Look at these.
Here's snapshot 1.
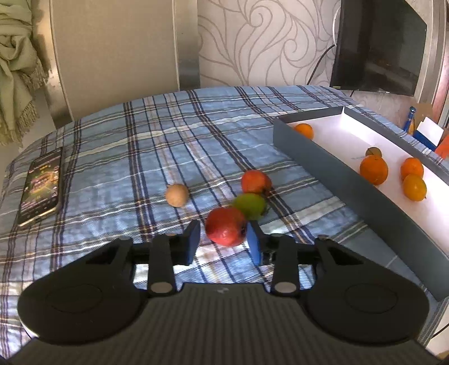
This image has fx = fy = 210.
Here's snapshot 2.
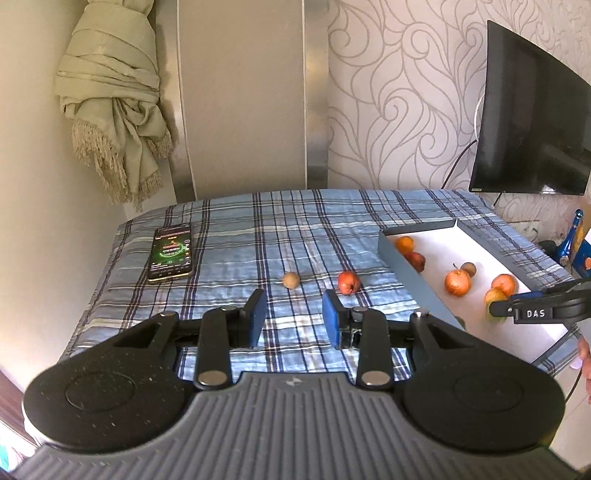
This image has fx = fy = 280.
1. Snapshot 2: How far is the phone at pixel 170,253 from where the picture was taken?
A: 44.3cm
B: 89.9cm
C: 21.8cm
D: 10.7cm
A
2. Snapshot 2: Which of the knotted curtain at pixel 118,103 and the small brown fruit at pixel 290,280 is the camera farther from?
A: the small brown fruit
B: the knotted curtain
B
